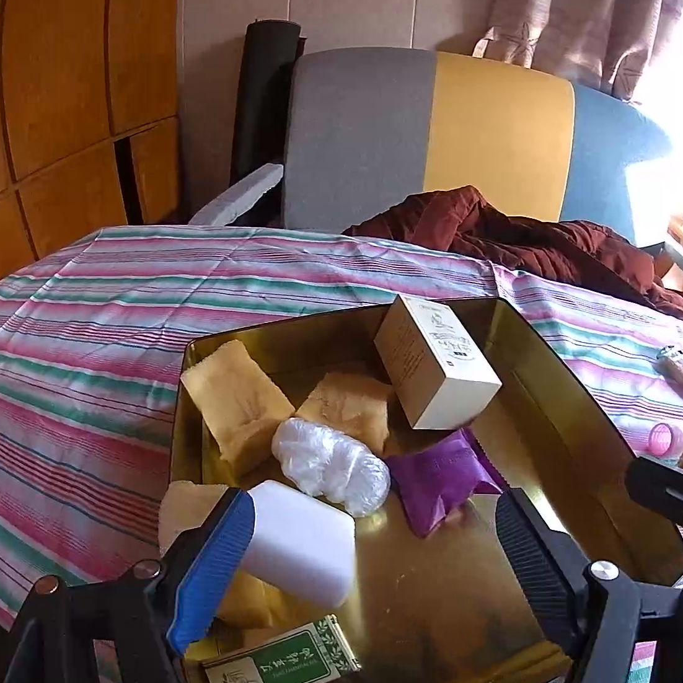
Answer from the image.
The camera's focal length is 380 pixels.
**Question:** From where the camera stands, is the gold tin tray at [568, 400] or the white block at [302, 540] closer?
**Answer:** The white block.

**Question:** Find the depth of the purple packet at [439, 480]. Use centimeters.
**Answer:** 22.1 cm.

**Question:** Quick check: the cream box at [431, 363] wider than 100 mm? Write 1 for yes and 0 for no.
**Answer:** 0

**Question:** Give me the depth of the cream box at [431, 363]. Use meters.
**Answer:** 0.249 m.

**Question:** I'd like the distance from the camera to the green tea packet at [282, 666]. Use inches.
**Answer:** 5.4 in.

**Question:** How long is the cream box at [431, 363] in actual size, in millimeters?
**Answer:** 108 mm.

